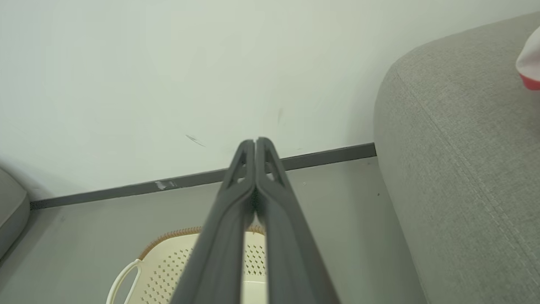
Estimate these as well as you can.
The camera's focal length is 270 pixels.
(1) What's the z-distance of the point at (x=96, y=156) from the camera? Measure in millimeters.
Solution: Around 826 mm
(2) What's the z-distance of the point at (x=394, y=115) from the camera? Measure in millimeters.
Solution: Around 401 mm
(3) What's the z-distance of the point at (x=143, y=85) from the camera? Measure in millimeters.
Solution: Around 640 mm
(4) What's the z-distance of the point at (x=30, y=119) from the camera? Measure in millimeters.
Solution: Around 748 mm
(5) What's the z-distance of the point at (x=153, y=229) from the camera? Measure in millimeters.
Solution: Around 772 mm
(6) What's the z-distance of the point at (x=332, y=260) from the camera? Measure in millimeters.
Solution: Around 572 mm
